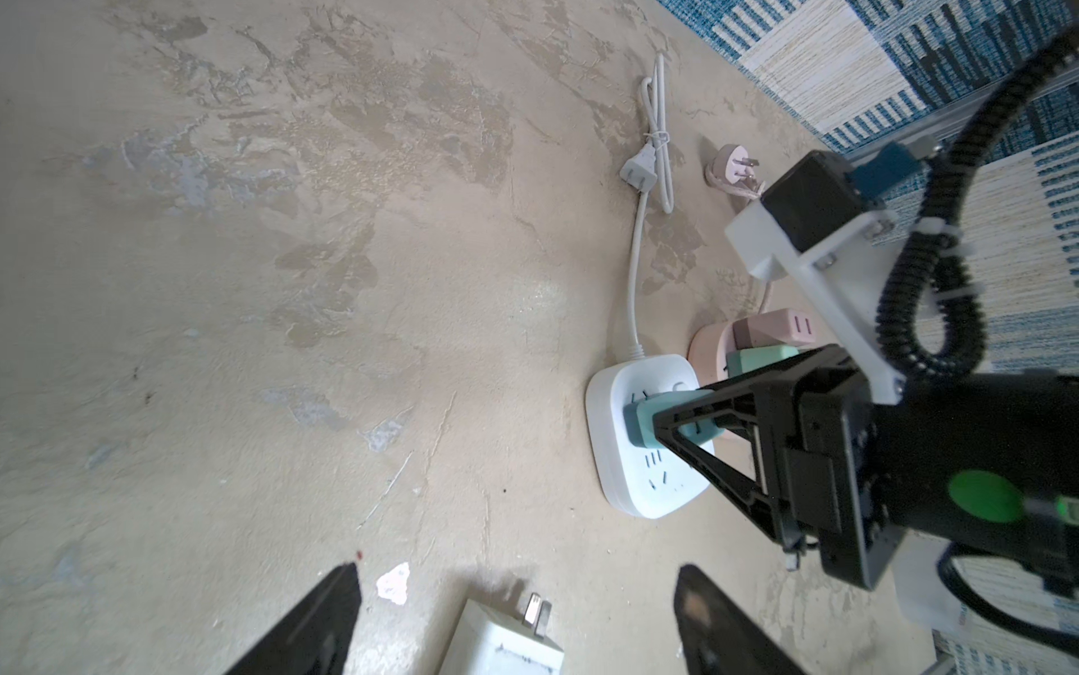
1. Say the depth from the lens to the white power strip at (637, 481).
24.7 cm.
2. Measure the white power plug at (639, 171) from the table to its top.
1.7 cm.
